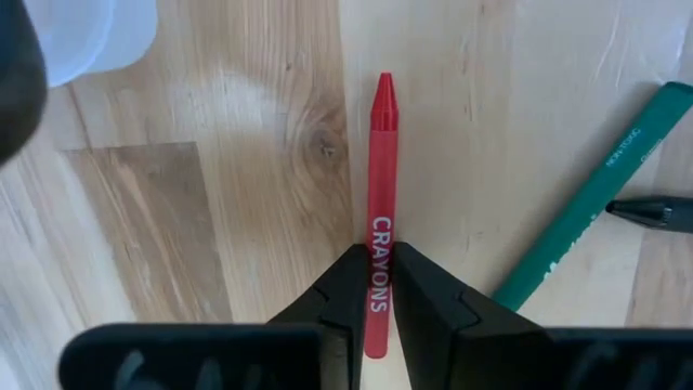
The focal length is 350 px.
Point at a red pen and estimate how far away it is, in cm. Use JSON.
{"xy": [383, 113], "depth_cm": 9.1}
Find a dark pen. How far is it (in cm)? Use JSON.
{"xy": [663, 212], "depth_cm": 9.3}
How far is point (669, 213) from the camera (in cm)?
9.3
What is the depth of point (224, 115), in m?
0.097
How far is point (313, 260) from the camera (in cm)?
10.9
